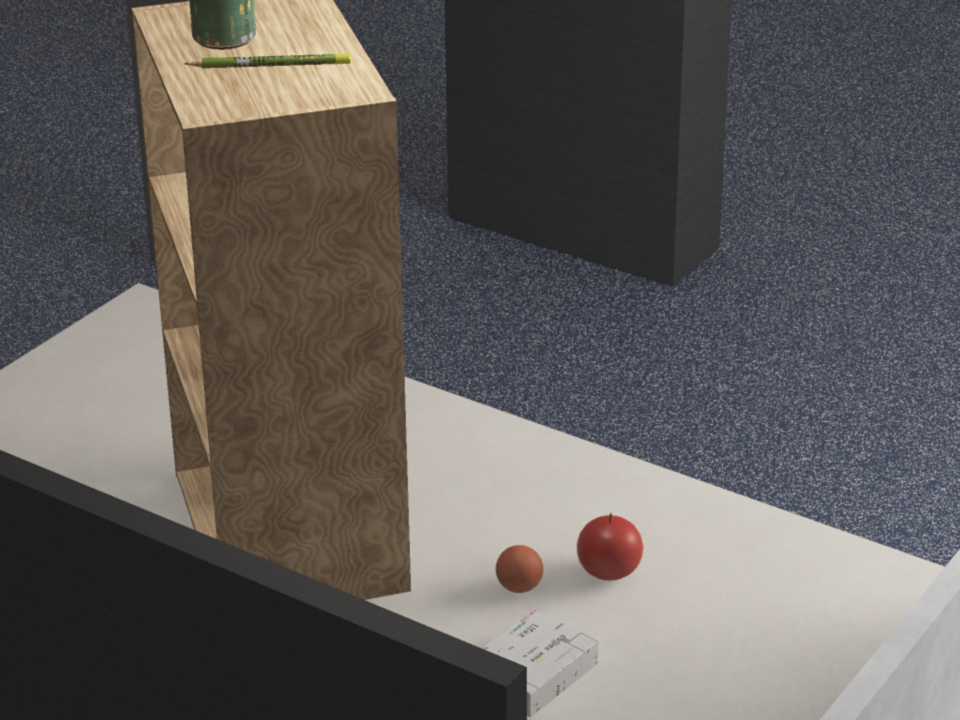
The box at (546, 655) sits 195 cm from the camera.
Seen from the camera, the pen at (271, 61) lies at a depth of 187 cm.
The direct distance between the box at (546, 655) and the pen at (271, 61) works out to 54 cm.
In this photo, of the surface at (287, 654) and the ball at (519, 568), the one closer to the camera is the surface at (287, 654).
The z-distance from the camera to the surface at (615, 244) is 409 cm.
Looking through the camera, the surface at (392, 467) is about 199 cm away.
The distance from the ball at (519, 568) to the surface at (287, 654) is 74 cm.
